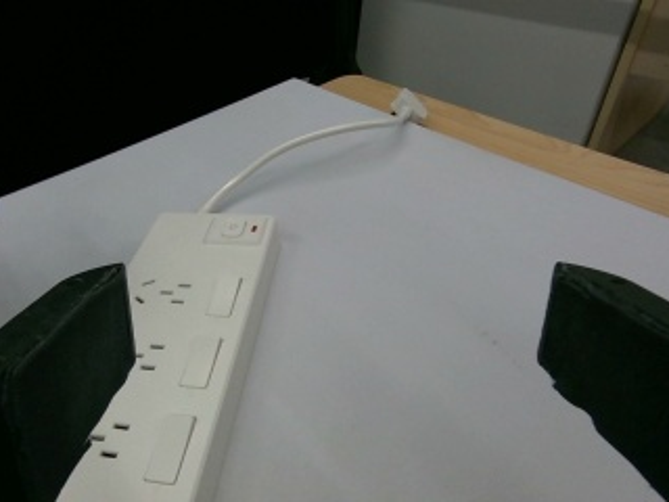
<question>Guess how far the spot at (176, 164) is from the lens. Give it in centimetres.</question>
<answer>It's roughly 41.2cm from the lens.</answer>
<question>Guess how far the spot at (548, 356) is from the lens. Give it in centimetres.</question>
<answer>It's roughly 9.6cm from the lens.</answer>
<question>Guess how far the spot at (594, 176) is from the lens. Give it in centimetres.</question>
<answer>It's roughly 39.7cm from the lens.</answer>
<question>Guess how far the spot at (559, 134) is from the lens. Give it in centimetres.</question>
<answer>It's roughly 134.7cm from the lens.</answer>
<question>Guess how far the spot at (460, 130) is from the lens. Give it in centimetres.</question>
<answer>It's roughly 46.7cm from the lens.</answer>
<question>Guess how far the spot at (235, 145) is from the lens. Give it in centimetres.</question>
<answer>It's roughly 43.3cm from the lens.</answer>
